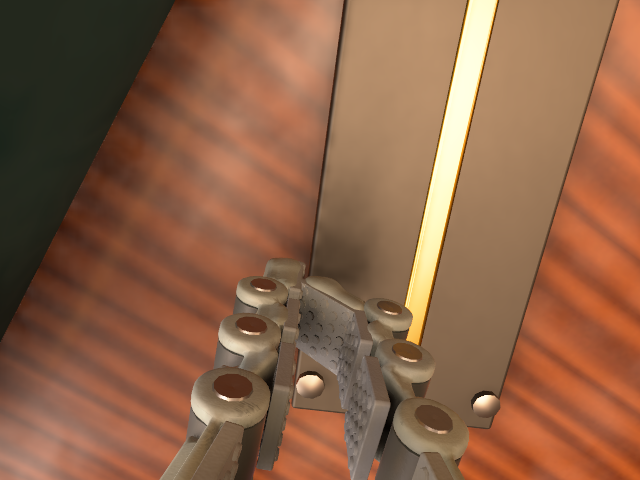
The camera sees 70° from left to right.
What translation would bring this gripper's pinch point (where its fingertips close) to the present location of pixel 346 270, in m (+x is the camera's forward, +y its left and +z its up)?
(0.032, -0.012, 0.013)

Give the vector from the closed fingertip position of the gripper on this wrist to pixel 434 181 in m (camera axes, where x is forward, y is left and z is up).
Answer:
(0.020, -0.044, 0.046)

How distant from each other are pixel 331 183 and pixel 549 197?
0.081 metres

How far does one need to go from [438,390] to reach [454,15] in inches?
5.76

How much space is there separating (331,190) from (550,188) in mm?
81

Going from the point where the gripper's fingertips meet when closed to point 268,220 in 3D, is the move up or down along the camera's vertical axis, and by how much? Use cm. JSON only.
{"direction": "up", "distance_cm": 3.3}

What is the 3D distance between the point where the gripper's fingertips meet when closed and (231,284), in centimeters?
6.0

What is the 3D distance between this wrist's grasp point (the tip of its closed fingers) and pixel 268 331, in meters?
0.039

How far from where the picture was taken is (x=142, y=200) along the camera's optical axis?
0.184m

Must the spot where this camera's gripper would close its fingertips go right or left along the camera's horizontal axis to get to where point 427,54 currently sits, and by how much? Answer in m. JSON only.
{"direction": "right", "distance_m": 0.038}

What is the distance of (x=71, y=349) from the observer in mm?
205

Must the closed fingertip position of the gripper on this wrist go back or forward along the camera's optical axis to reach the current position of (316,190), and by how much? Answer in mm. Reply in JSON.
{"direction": "forward", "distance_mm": 35}

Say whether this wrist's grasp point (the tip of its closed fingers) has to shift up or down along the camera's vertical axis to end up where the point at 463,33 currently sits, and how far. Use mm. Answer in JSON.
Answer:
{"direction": "up", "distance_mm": 93}

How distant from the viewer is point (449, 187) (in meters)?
0.169

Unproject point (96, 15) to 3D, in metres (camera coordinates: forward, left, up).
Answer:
(0.119, 0.058, 0.058)

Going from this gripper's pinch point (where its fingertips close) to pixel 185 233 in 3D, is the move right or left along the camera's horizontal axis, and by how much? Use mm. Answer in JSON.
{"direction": "left", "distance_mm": 53}

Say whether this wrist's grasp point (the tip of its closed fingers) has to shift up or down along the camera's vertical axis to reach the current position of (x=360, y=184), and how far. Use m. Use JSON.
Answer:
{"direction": "up", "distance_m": 0.045}

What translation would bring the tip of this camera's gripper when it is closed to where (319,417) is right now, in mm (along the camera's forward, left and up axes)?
(69, -2, -59)

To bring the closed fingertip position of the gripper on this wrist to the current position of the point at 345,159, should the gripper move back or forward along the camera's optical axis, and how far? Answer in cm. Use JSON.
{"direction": "forward", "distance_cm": 1.9}

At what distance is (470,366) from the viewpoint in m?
0.194
